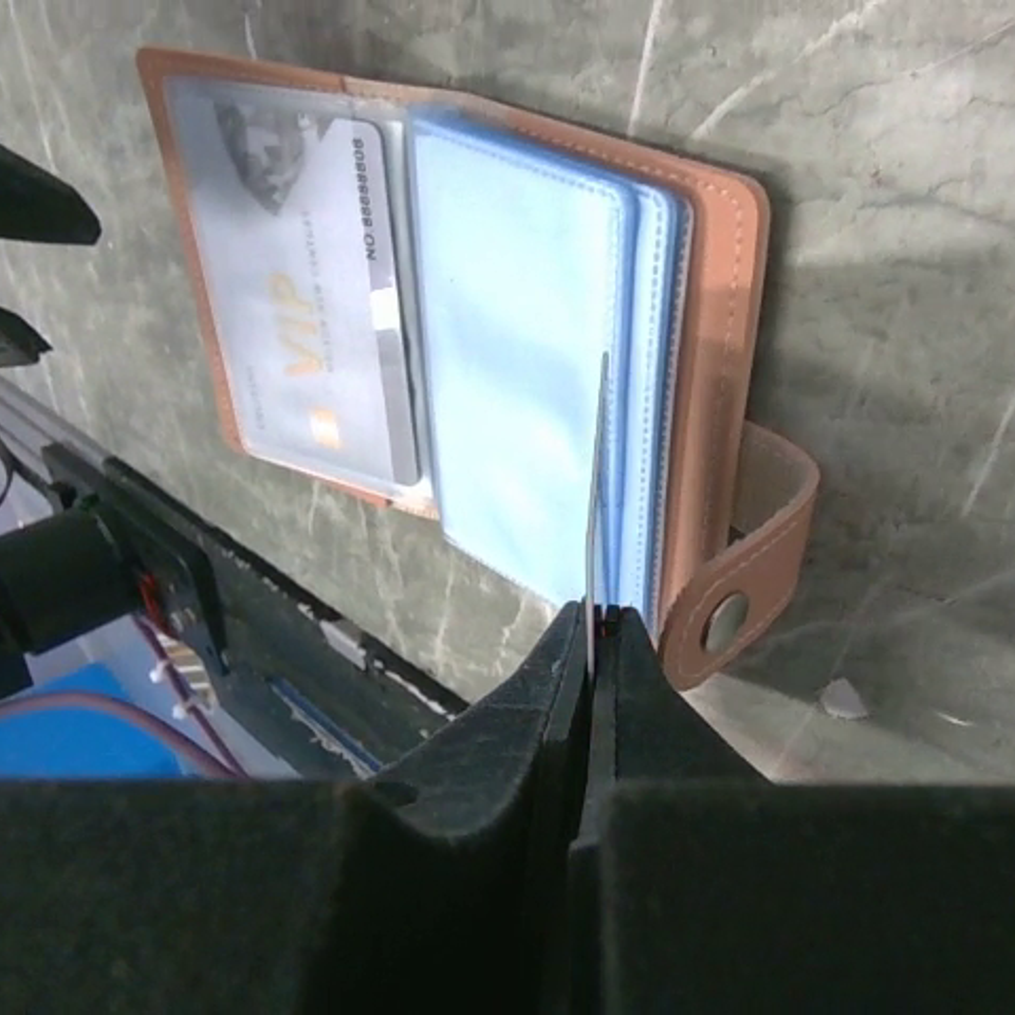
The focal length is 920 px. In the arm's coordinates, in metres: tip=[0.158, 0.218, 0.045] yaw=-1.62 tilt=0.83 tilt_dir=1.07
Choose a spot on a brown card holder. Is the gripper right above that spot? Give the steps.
Brown card holder: pixel (741, 485)
Going straight down, the gripper lands at: (716, 547)
Offset right in the picture ≈ 0.001 m
Offset up in the picture ≈ 0.011 m
Picture right, in the arm's axes = (cos(yaw), sin(yaw)) = (cos(-1.62), sin(-1.62)) = (-0.049, -0.999)
Picture up, in the arm's axes = (-sin(yaw), cos(yaw)) = (0.999, -0.049)
Move = offset right * picture right + offset up * picture up = 0.001 * (-0.049, -0.999) + 0.011 * (0.999, -0.049) = (0.011, -0.002) m
Goal = tip + move = (0.158, 0.218) + (0.011, -0.002) = (0.169, 0.216) m
Length of the move = sqrt(0.011^2 + (-0.002)^2) = 0.011 m
Lined up (within 0.02 m)? 0.011 < 0.02, so yes
